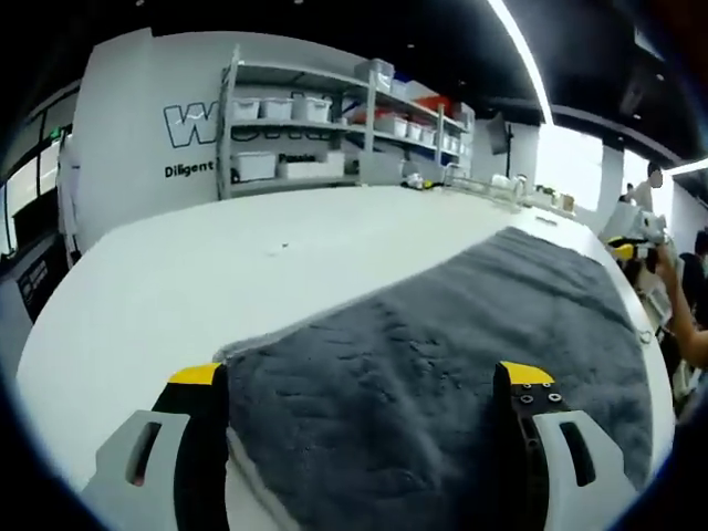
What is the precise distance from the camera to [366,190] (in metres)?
1.014

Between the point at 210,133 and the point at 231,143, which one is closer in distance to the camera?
the point at 210,133

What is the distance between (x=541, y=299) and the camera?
224 millimetres

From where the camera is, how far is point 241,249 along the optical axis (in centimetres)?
32.9

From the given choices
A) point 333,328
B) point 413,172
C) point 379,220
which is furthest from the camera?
point 413,172

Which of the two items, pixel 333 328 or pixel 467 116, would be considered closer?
pixel 333 328

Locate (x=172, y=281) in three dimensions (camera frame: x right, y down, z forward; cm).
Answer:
(-23.3, 2.0, 22.4)

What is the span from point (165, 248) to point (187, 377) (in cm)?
36.8

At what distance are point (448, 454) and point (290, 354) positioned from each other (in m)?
0.113

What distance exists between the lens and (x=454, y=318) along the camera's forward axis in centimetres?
19.4

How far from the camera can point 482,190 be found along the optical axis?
3.460 ft

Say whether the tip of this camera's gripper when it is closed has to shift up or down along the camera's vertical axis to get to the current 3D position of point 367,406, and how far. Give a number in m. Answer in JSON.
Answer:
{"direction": "down", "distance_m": 0.026}

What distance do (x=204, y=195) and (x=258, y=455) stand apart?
2.544 m

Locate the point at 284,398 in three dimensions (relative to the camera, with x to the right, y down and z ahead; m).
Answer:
(-0.041, 0.073, 0.110)

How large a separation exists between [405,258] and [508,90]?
529.8cm

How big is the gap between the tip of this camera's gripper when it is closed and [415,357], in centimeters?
5.0

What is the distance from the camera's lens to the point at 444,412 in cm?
10.8

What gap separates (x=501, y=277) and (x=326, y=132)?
2.897m

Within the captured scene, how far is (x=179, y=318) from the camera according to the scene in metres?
0.170

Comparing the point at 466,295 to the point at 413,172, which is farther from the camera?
the point at 413,172

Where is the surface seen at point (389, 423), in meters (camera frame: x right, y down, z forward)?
(0.016, 0.080, 0.099)

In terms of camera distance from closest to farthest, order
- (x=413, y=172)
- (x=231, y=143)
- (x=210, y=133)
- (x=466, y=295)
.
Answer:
1. (x=466, y=295)
2. (x=210, y=133)
3. (x=231, y=143)
4. (x=413, y=172)

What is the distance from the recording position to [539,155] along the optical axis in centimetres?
397.3

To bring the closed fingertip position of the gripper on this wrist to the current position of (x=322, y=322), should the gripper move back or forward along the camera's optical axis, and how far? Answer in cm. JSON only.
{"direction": "forward", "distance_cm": 5.5}

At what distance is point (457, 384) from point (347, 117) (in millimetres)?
3257

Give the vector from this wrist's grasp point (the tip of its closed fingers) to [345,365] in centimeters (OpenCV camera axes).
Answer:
(-0.6, 1.3, 1.4)

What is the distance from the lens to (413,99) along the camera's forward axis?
336.0 centimetres
